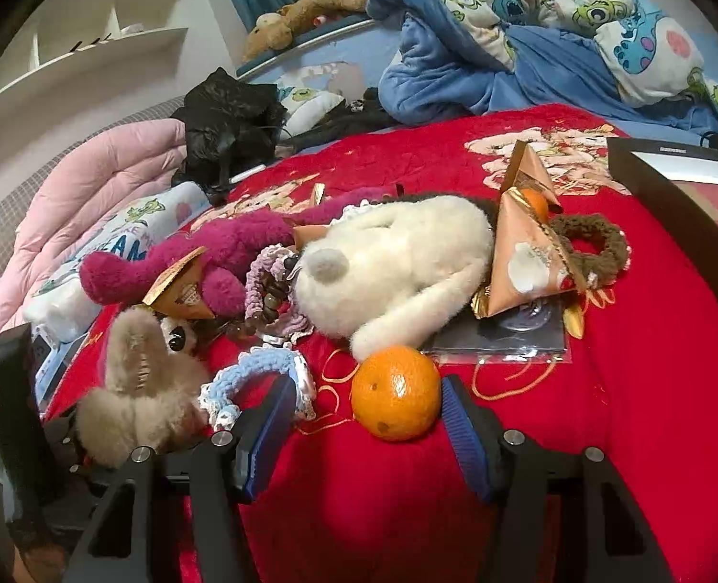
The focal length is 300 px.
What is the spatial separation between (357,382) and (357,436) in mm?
26

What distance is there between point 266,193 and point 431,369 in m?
0.530

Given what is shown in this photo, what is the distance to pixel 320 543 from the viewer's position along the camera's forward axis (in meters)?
0.080

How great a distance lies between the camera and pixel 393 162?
1.420 ft

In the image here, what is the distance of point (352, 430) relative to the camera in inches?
4.70

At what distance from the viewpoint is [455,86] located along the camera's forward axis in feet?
2.023

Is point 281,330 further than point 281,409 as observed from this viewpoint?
Yes

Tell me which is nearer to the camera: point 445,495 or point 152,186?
point 445,495

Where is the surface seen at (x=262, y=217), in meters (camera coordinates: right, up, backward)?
(-0.082, 0.063, -0.236)

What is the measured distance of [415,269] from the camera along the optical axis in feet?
0.429

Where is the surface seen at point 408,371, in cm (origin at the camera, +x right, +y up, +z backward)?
(1.8, -2.9, -10.5)

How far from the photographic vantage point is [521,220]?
11.7 centimetres

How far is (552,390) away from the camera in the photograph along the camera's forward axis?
9.3 cm

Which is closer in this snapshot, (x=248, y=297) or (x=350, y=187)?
(x=248, y=297)

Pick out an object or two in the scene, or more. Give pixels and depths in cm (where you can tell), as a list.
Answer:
- red velvety blanket (606, 409): 7.6 cm
- black-rimmed tray (663, 189)
- crocheted blue scrunchie (258, 377): 15.6 cm
- cream plush animal (405, 261): 13.1 cm

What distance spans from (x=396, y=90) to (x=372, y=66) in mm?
528

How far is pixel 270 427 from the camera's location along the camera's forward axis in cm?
8.0

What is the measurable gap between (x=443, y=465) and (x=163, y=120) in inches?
54.32
